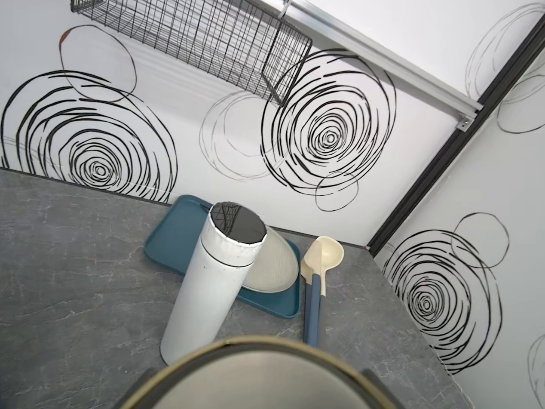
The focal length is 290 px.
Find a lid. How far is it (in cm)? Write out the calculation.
Location: (237, 222)
Edges: (211, 209), (264, 236)
Span in the image = sqrt((264 - 211)^2 + (236 - 209)^2) = 59 px
Physical span: about 5.9 cm
Distance = focal length * physical span / span in the image = 290 * 5.9 / 59 = 29.0 cm
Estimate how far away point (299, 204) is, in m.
0.757
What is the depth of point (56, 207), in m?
0.505
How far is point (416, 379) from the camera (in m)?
0.547
